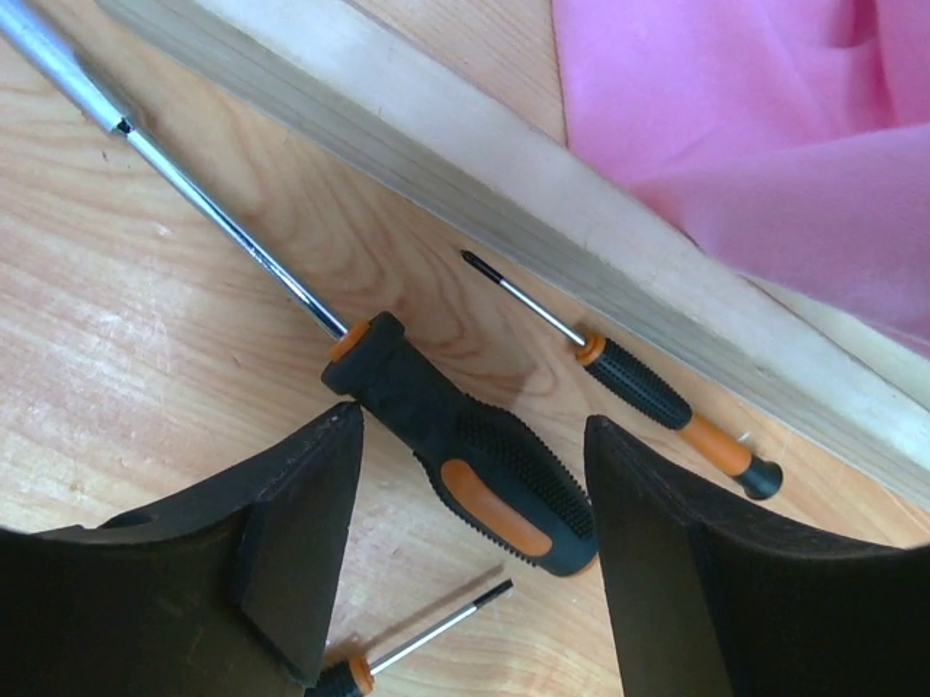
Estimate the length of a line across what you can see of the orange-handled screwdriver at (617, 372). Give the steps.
True size ≈ 1.3 cm
Edges: (607, 387), (631, 355)
Size in the image = √((631 − 607)² + (387 − 355)²) = 40 px
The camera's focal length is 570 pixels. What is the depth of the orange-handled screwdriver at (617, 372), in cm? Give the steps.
Distance from the camera = focal length × true size ÷ size in the image = 570 × 1.3 ÷ 40 = 18.5 cm
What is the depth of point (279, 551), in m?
0.091
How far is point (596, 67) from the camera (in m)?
0.161
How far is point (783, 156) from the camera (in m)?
0.105
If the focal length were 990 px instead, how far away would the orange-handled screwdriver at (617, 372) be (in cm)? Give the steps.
Distance from the camera = focal length × true size ÷ size in the image = 990 × 1.3 ÷ 40 = 32.2 cm
